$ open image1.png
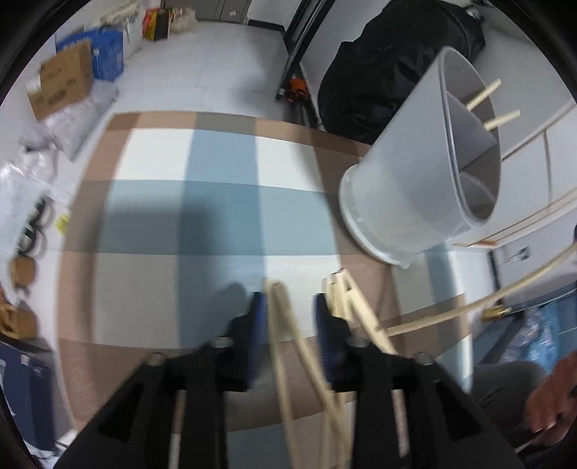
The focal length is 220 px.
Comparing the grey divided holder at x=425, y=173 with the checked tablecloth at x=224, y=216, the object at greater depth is the checked tablecloth.
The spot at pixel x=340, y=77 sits thirty-eight centimetres from the camera.
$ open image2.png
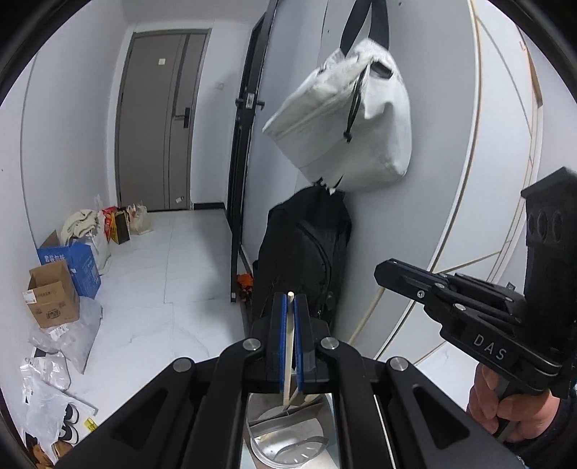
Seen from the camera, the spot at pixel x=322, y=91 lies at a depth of twenty-one centimetres.
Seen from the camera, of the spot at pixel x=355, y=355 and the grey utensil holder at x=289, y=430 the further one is the grey utensil holder at x=289, y=430.
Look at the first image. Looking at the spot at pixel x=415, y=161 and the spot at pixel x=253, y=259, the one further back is the spot at pixel x=253, y=259.
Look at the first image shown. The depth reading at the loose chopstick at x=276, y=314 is fifteen centimetres.
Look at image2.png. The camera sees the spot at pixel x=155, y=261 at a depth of one hundred thirty-one centimetres.
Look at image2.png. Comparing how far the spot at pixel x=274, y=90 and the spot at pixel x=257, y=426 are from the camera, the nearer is the spot at pixel x=257, y=426.
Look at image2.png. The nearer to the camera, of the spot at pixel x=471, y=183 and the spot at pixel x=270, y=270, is the spot at pixel x=471, y=183.
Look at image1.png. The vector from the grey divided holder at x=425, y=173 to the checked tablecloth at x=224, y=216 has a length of fourteen centimetres.
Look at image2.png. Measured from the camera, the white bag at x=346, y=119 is twenty-four centimetres away.
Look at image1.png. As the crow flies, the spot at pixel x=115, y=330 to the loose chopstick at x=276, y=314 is eleven centimetres.
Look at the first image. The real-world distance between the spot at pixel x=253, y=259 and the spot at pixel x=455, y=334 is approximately twenty-six centimetres.
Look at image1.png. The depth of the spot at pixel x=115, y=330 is ten centimetres.
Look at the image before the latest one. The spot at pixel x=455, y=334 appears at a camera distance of twenty-one centimetres.
